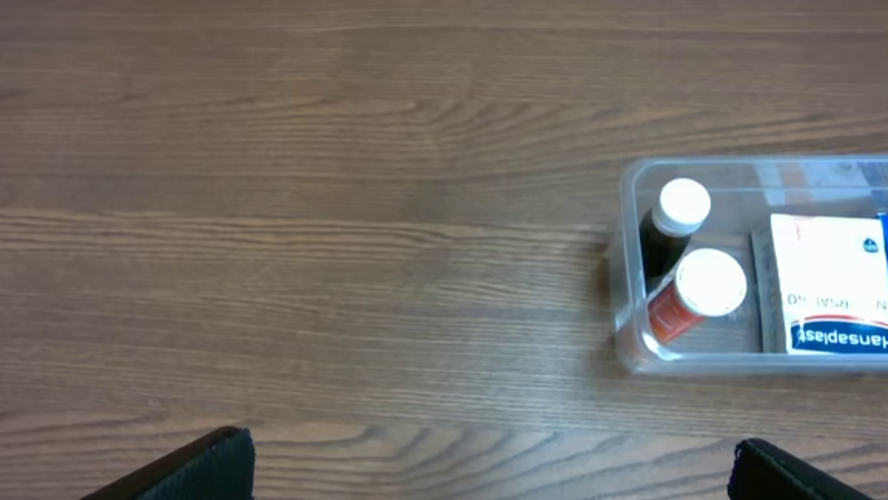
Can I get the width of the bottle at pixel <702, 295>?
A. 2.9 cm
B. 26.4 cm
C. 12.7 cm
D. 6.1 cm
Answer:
A. 2.9 cm
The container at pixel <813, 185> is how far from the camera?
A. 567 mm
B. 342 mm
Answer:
B. 342 mm
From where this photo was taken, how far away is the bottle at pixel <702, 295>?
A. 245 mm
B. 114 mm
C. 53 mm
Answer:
A. 245 mm
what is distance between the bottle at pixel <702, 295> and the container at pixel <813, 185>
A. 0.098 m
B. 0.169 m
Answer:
B. 0.169 m
